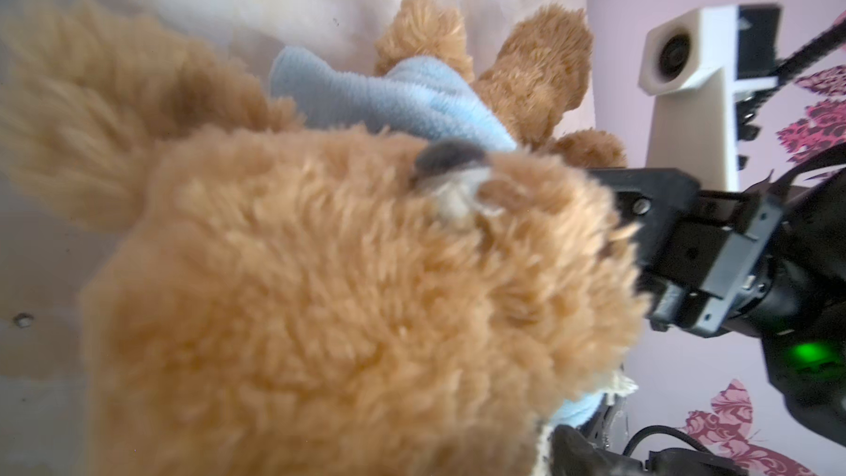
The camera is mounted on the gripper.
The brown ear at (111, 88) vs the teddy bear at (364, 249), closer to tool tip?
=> The teddy bear.
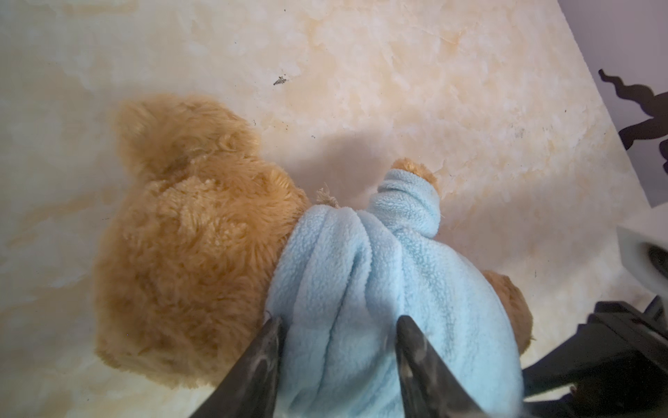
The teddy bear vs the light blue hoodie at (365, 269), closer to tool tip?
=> The light blue hoodie.
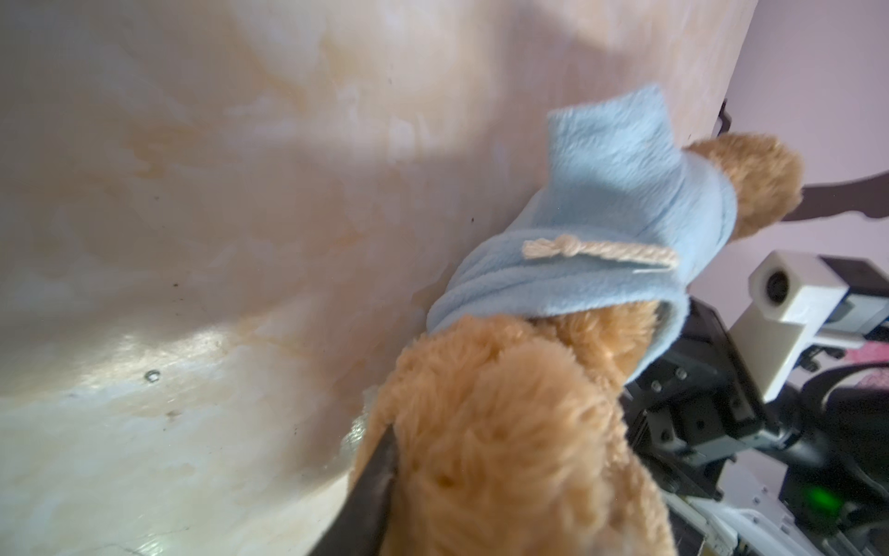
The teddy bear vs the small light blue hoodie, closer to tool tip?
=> The teddy bear.
